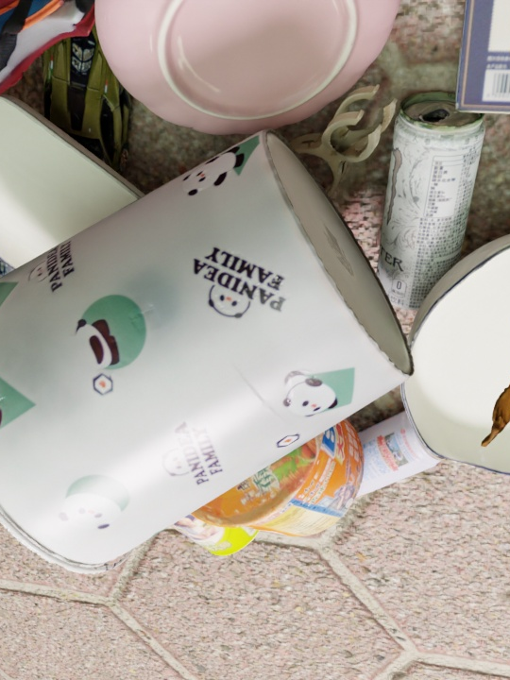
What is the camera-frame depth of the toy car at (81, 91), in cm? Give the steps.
Opposite edges: (52, 46), (120, 170)
Actual size across the line of sight ≈ 10.7 cm
Apparent size = √((120 − 52)² + (170 − 46)²) = 141 px
Focal length ≈ 870 px
Distance = focal length × actual size ÷ apparent size = 870 × 10.7 ÷ 141 = 66.0 cm
